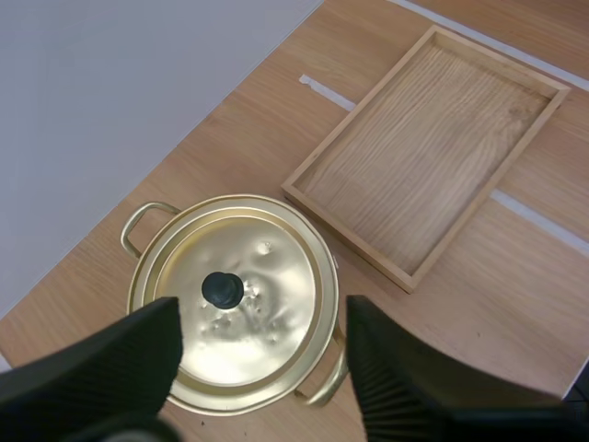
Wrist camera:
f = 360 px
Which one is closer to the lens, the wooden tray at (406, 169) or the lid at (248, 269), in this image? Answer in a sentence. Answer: The nearer to the camera, of the wooden tray at (406, 169) and the lid at (248, 269), is the lid.
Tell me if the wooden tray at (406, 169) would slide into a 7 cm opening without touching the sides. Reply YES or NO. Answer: NO
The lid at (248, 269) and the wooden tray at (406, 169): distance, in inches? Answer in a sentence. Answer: The direct distance between the lid at (248, 269) and the wooden tray at (406, 169) works out to 7.5 in.
